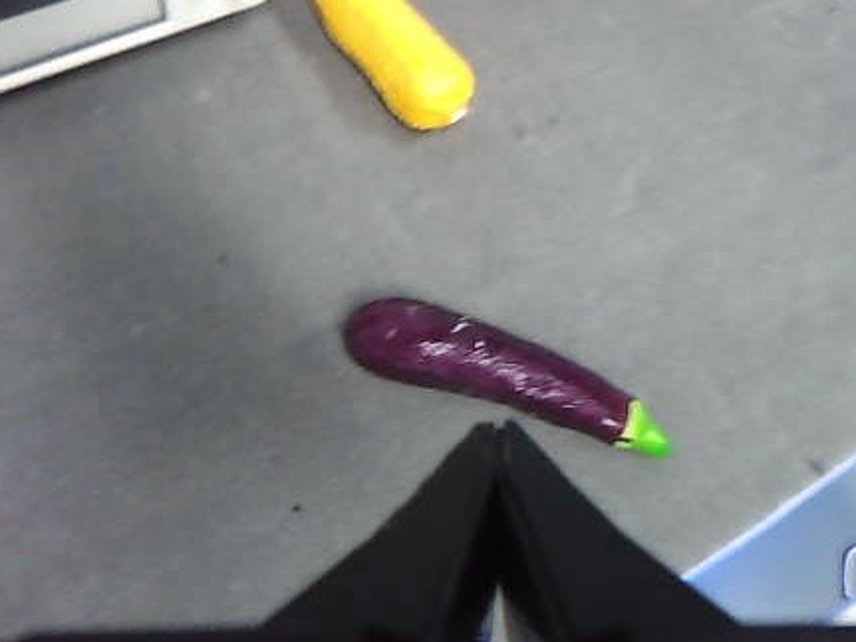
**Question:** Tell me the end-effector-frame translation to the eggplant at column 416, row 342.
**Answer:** 4.0 cm left, 11.3 cm down, 28.8 cm forward

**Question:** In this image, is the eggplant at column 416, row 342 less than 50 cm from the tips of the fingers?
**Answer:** yep

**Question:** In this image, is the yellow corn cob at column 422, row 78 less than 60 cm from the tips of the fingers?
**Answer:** yep

